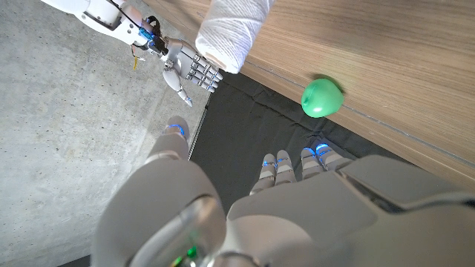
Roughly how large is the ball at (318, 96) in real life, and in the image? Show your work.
Physical span ≈ 7.2 cm
Opposite edges: (307, 85), (334, 112)
Span in the image = √((334 − 307)² + (112 − 85)²) = 38 px
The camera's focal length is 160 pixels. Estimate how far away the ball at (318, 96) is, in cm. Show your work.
Distance from the camera = focal length × physical span / span in the image = 160 × 7.2 / 38 = 30.3 cm
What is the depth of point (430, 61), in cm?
15.6
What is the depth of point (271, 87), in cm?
75.9
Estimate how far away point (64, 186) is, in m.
0.872
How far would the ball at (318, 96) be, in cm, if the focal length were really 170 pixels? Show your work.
Distance from the camera = focal length × physical span / span in the image = 170 × 7.2 / 38 = 32.2 cm
